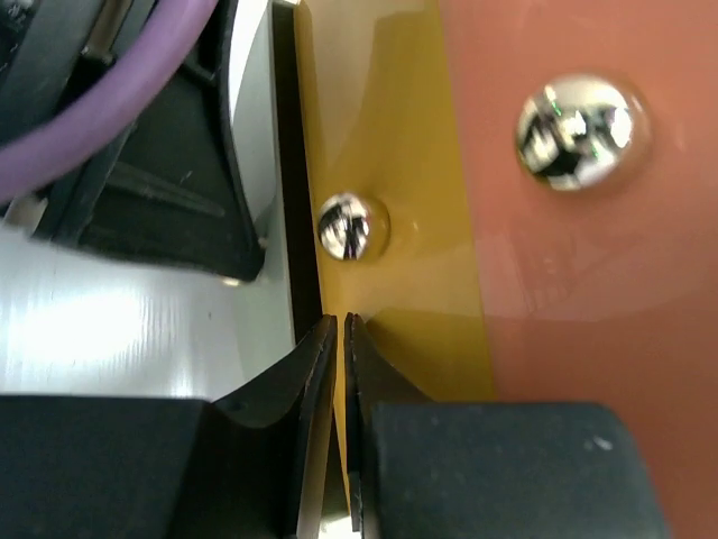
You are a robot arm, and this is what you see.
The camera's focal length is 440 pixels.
Of pixel column 379, row 52 and pixel column 539, row 286, the one in front from the camera's view is pixel column 539, row 286.
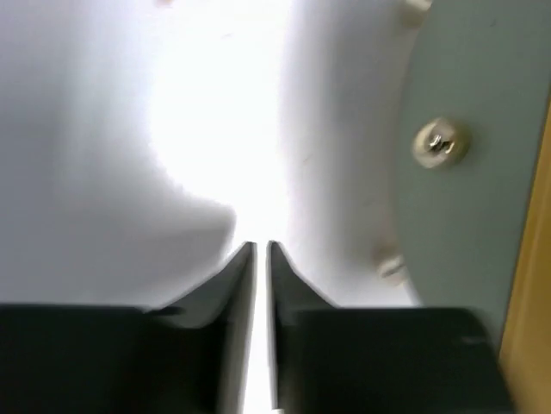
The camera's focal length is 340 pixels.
Of pixel column 86, row 262 and pixel column 352, row 15, the one in front from the camera's view is pixel column 86, row 262.
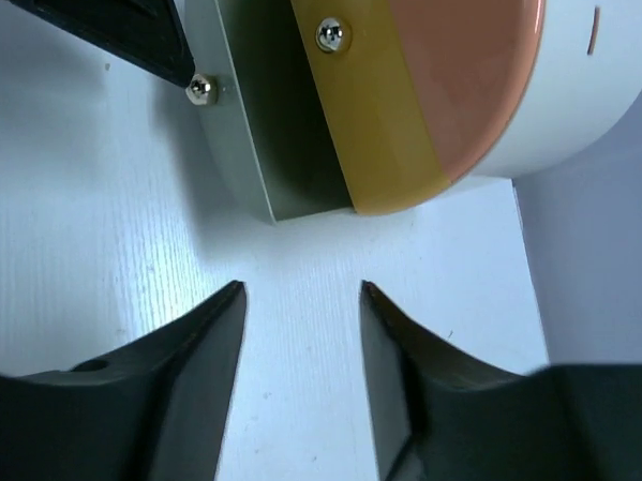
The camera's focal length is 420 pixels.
Of pixel column 290, row 204 and pixel column 185, row 190, the one in front from the camera's view is pixel column 290, row 204.
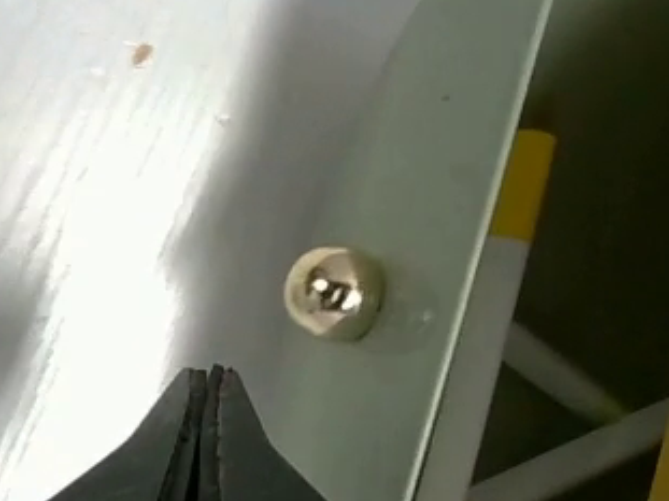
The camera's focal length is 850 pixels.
Of pixel column 261, row 228 and pixel column 452, row 102, the one in front from the camera's view is pixel column 452, row 102.
